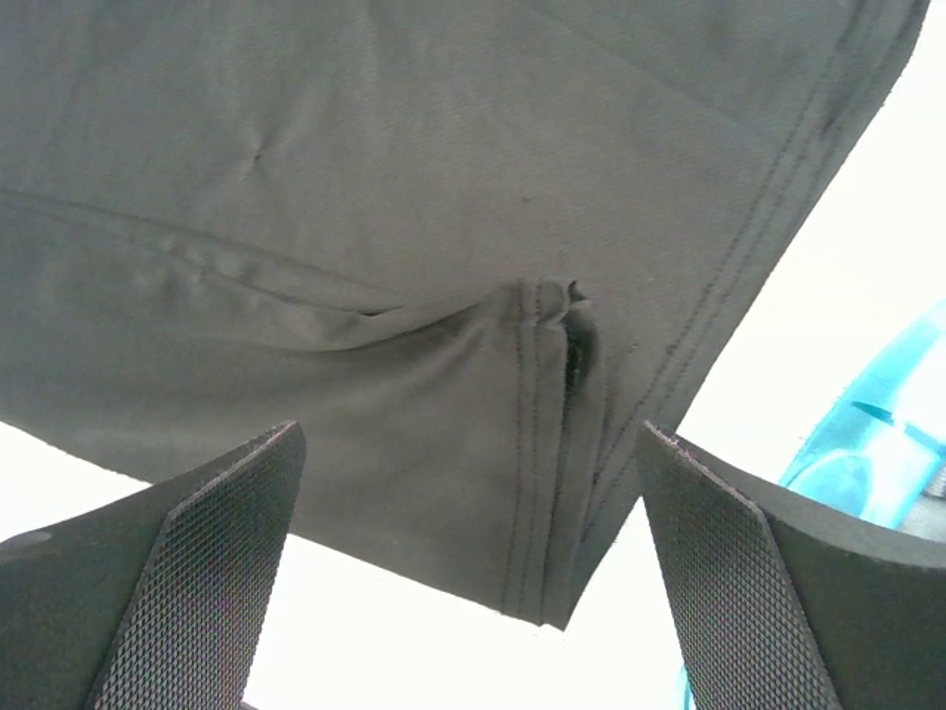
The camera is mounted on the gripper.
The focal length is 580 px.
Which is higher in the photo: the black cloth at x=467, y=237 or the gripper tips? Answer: the black cloth at x=467, y=237
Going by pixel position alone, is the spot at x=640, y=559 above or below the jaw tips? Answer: below
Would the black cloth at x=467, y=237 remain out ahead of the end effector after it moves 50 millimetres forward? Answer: yep
